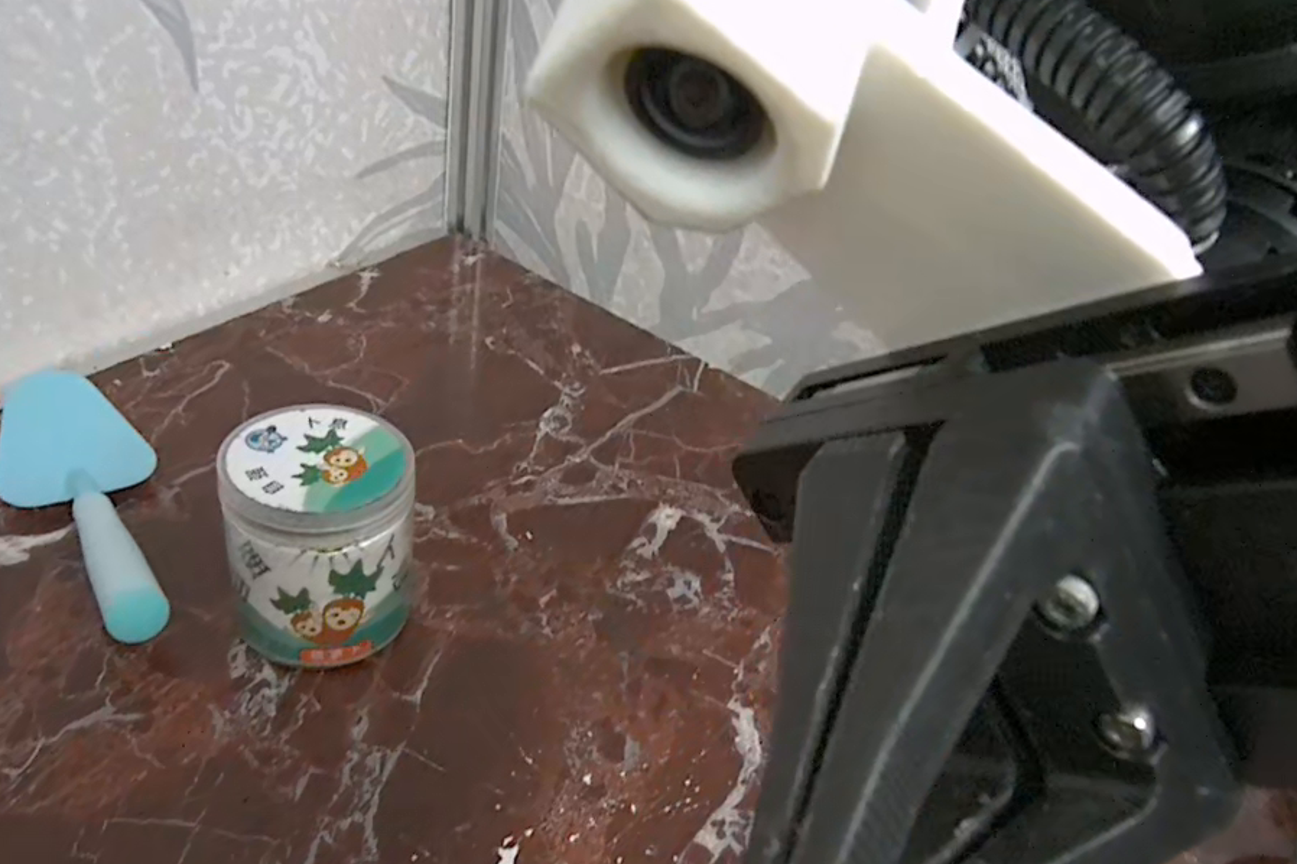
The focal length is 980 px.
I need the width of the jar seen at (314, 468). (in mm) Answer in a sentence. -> A grasp on the jar seen at (314, 468) requires a jaw opening of about 78 mm.
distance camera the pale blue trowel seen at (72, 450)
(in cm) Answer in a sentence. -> The pale blue trowel seen at (72, 450) has a depth from the camera of 51.9 cm.
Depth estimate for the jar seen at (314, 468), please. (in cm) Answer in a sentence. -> The jar seen at (314, 468) appears at a camera distance of 43.6 cm.
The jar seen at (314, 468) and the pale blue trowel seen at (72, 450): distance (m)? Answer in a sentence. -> The vector from the jar seen at (314, 468) to the pale blue trowel seen at (72, 450) has a length of 0.182 m.
